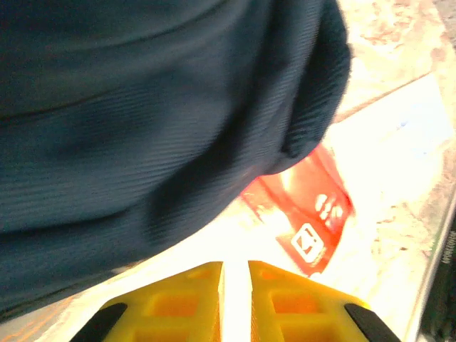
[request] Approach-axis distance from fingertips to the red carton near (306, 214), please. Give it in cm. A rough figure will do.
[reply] 9
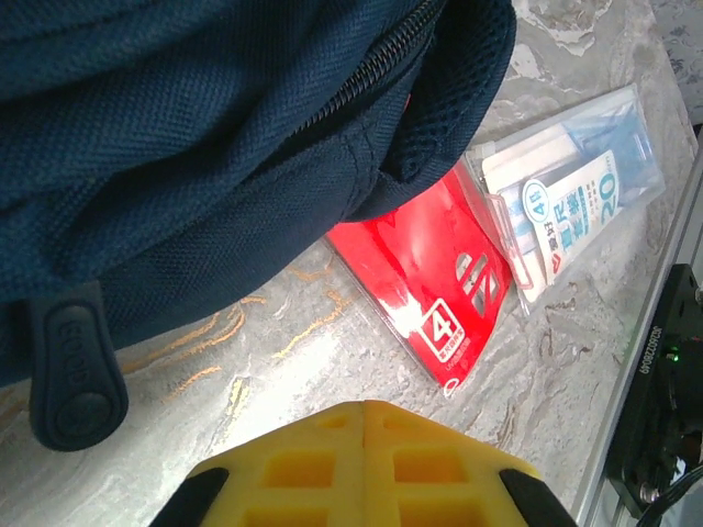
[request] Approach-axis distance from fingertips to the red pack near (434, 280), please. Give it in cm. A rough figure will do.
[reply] 9
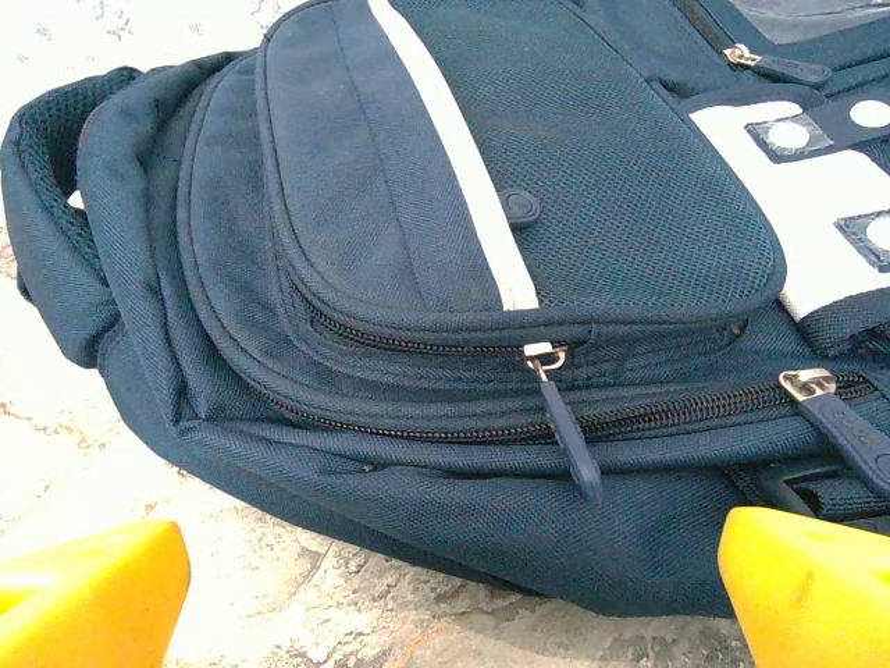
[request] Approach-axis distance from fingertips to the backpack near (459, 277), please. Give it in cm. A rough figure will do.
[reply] 7
